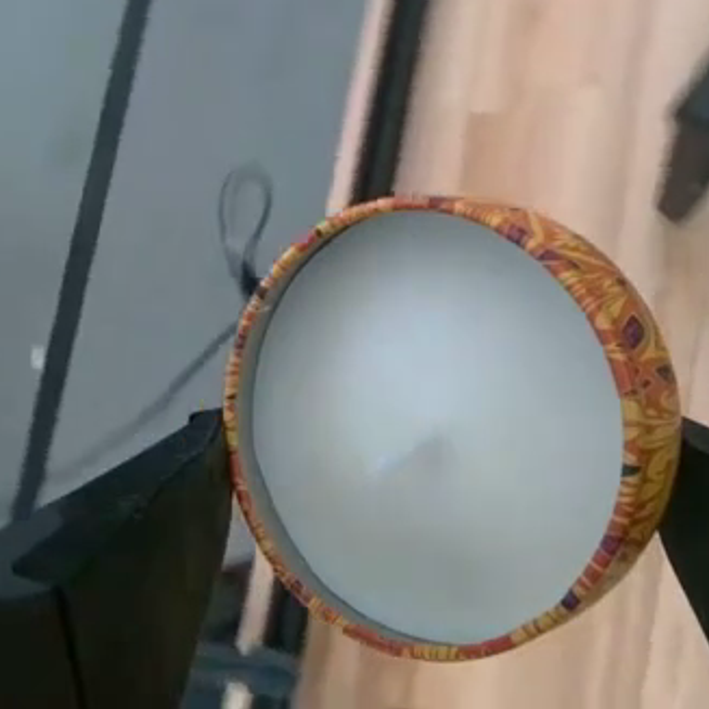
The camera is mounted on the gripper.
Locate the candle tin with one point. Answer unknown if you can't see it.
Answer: <447, 447>
